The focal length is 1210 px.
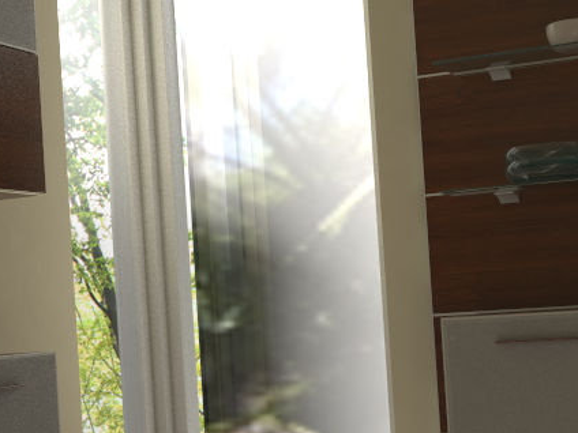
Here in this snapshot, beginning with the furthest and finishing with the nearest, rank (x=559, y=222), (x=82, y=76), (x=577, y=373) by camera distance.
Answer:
(x=82, y=76) > (x=559, y=222) > (x=577, y=373)

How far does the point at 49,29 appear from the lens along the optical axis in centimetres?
410

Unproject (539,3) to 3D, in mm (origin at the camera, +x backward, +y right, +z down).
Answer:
(-3943, 816, -695)

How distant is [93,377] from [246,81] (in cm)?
124

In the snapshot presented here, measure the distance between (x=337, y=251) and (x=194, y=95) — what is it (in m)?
0.85

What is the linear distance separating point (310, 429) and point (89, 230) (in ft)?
3.53

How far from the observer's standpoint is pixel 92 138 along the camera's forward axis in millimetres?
4462

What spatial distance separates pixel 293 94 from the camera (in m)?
4.50

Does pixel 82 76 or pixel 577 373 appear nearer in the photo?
pixel 577 373

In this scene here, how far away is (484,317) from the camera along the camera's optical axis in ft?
11.9

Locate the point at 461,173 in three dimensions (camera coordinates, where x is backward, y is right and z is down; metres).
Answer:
(-4.03, 0.58, -0.14)

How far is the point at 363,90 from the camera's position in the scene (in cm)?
437

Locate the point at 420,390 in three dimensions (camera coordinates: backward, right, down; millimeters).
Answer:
(-4104, 451, 596)

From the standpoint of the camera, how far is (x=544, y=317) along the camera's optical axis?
354 cm

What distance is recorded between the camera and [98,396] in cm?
434

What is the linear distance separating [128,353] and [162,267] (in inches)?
14.4

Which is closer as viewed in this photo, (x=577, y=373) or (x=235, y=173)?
(x=577, y=373)

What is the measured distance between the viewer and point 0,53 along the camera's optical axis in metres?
3.32

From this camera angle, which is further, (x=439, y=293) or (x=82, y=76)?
(x=82, y=76)

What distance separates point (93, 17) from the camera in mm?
4546

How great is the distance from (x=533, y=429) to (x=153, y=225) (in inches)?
70.1

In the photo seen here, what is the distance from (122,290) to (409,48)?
4.57 ft

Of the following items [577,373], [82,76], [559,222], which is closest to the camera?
[577,373]
